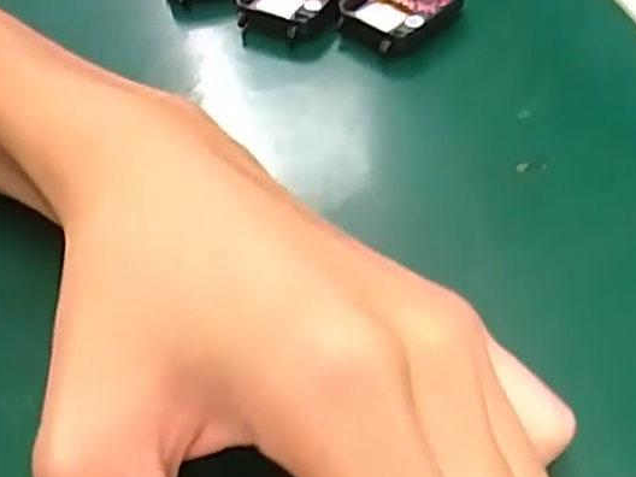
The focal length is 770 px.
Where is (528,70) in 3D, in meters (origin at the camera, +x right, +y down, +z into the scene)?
(0.076, -0.061, 0.273)

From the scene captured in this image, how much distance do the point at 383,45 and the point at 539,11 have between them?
0.213ft

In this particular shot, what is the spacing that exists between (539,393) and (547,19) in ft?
0.554

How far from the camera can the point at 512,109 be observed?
26.6 centimetres

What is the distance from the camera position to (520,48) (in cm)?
28.0

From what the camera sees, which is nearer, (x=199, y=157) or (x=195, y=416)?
(x=195, y=416)

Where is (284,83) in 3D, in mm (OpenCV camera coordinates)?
(-13, -59, 292)

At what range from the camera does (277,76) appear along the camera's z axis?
0.961 ft

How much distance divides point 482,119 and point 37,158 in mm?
146

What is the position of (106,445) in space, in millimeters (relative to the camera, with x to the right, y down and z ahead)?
(-41, 40, 153)

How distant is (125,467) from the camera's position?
0.503 ft

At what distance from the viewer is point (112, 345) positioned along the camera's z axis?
0.506 ft

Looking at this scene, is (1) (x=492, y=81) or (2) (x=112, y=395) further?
(1) (x=492, y=81)

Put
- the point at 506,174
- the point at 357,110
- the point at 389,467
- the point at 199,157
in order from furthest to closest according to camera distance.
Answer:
1. the point at 357,110
2. the point at 506,174
3. the point at 199,157
4. the point at 389,467

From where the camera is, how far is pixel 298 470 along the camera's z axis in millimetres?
134

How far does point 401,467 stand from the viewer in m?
0.127

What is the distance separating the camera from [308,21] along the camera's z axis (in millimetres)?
291

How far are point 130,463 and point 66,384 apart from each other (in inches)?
0.78

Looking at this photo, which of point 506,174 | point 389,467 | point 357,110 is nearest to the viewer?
point 389,467

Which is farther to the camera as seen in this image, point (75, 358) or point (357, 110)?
point (357, 110)

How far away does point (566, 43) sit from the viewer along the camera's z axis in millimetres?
283

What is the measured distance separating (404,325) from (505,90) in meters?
0.151

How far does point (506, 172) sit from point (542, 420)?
0.099m
